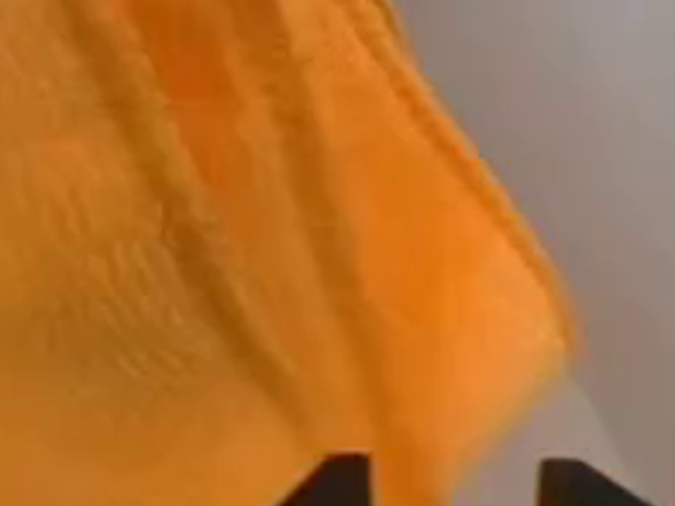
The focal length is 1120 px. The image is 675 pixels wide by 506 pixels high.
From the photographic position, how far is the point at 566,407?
0.199 meters

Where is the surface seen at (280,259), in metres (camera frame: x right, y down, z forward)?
(-0.008, 0.001, 0.156)

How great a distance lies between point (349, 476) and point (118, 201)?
0.210 ft

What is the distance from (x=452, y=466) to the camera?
0.169m

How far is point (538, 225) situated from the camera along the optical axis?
7.92 inches

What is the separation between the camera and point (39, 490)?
13.8cm

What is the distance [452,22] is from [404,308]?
0.058m

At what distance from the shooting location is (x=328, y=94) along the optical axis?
6.44 inches

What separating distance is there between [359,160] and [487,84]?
0.145ft

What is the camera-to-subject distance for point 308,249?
158 mm

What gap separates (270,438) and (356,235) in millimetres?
32

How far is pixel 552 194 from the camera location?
0.204 metres

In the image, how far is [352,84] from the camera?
166 millimetres

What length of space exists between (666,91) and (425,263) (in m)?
0.086

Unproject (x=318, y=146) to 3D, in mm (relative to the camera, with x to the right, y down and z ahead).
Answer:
(-3, -15, 162)

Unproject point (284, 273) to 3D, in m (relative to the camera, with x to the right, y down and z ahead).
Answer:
(-0.007, 0.003, 0.156)

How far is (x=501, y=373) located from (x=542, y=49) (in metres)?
0.067

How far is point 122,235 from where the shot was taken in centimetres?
14.7
